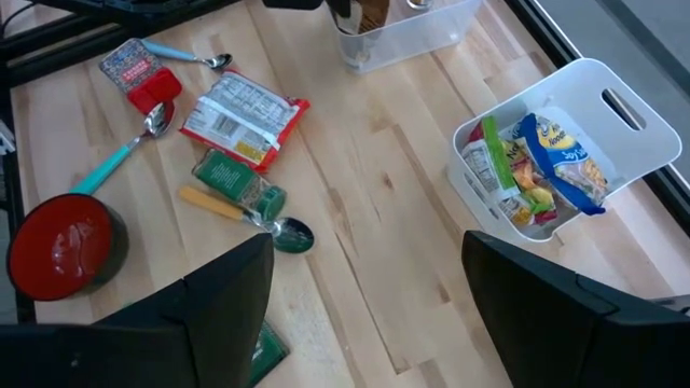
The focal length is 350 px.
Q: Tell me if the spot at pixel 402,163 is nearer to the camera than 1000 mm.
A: yes
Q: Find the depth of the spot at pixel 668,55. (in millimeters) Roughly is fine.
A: 1437
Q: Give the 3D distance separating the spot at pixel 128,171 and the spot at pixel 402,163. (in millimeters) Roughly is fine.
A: 357
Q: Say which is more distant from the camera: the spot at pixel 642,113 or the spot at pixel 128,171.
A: spot at pixel 128,171
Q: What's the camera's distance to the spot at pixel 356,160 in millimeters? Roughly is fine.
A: 445
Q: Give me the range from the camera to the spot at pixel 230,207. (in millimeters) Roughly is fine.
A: 427
